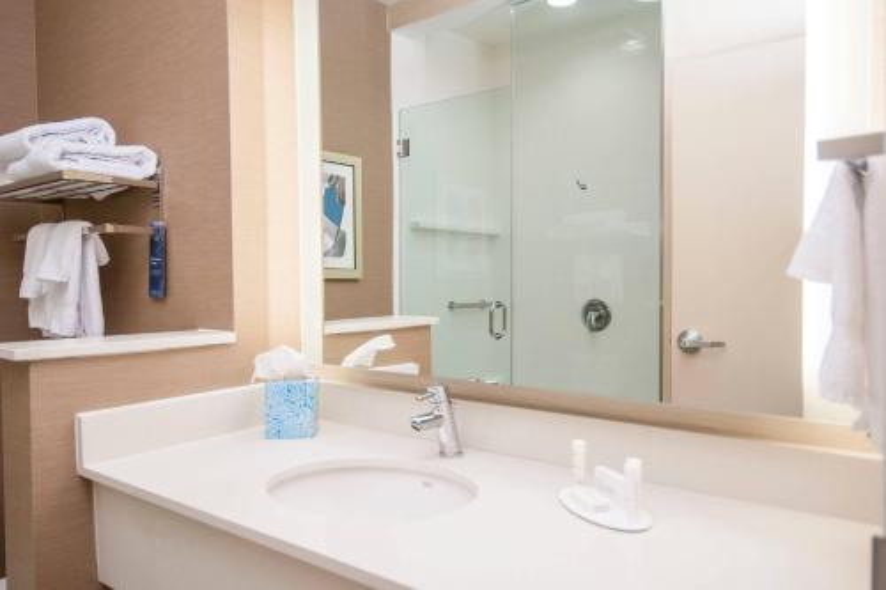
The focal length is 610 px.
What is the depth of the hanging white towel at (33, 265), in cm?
172.1
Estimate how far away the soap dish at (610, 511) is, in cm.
93.9
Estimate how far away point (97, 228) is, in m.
1.629
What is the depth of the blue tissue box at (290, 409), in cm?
145.0
